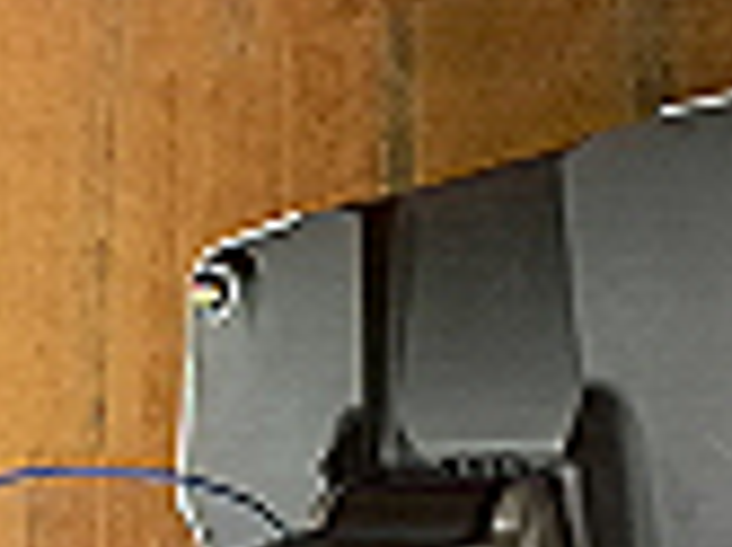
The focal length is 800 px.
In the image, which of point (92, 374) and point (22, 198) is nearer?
point (92, 374)

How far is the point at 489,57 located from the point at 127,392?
777mm

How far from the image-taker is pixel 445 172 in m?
0.950

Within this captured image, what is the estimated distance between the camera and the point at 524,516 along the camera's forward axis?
466 mm

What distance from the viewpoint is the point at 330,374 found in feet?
2.225

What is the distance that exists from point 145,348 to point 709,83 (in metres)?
0.901

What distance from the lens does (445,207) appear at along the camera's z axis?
27.32 inches

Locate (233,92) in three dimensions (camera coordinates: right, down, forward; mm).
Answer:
(-195, -269, 1189)

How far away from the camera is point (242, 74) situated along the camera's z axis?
1178 mm

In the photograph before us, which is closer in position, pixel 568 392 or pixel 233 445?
pixel 568 392

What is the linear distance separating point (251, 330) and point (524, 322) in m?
0.268

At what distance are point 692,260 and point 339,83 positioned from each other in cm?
65.5

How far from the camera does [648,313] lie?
518 millimetres

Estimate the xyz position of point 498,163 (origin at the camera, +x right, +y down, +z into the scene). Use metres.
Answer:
(0.152, -0.127, 0.906)

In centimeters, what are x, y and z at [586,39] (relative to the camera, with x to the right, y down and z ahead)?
(24.1, -25.5, 85.3)

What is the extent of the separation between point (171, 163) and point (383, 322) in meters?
0.696

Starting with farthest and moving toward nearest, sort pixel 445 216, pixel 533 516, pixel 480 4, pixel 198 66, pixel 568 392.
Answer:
1. pixel 198 66
2. pixel 480 4
3. pixel 445 216
4. pixel 568 392
5. pixel 533 516

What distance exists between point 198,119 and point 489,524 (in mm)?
919

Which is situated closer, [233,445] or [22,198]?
[233,445]

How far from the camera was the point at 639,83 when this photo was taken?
0.815 metres

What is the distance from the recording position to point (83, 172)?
1.410 metres

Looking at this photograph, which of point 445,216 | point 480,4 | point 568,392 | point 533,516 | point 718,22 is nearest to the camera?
point 533,516

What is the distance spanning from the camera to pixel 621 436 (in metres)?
0.508
